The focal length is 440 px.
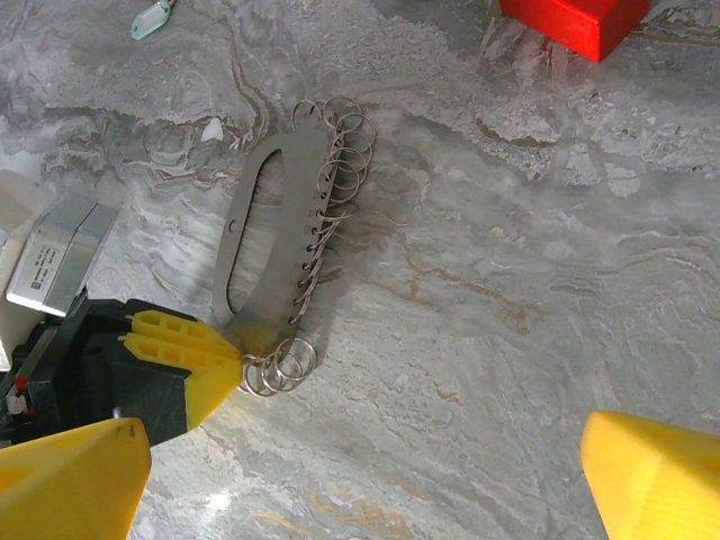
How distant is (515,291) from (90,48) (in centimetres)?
44.8

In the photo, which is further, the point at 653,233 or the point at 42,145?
the point at 42,145

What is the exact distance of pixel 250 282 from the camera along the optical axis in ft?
0.876

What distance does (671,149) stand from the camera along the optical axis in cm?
17.6

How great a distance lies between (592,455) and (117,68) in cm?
44.9

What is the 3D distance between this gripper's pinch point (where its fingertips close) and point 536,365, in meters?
0.118

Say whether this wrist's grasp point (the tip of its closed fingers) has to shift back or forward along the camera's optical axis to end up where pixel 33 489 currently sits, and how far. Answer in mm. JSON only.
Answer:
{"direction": "back", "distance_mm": 29}

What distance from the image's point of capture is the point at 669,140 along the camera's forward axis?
0.177 metres

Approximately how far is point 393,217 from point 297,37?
149 mm

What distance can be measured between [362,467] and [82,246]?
0.159 m

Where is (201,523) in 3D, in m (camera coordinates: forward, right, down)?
(0.251, -0.092, 0.146)

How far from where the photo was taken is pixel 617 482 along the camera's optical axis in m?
0.083

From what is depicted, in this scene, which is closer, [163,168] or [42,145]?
[163,168]

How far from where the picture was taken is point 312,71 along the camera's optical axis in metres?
0.275

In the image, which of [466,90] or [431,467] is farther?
[466,90]

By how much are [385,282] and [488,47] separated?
131 mm

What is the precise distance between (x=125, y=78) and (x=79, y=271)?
0.888 feet

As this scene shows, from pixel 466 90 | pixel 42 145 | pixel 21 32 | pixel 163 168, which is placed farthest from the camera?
pixel 21 32

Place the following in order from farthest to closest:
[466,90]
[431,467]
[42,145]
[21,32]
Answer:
[21,32] → [42,145] → [466,90] → [431,467]

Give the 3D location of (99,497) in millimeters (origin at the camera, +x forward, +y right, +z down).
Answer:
(78, -47, 41)

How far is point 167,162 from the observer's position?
0.326m

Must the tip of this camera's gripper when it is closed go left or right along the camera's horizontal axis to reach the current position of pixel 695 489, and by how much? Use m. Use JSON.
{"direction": "right", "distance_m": 0.049}

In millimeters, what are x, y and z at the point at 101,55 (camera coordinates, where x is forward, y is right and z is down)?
(399, -238, -197)

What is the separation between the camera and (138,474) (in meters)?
0.091

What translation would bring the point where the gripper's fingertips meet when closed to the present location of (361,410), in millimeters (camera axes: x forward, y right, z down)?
(125, -1, 34)

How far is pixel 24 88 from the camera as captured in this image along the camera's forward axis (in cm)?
46.2

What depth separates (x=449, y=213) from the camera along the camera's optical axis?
0.216m
